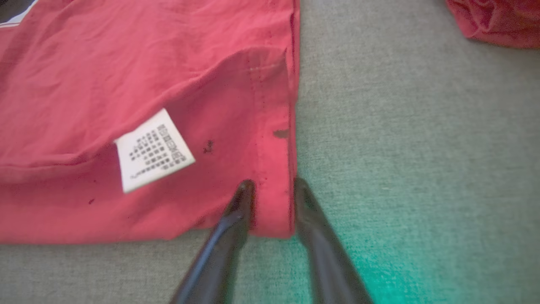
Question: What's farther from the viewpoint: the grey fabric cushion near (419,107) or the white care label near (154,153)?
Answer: grey fabric cushion

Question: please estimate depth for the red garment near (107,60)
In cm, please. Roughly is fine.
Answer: 14

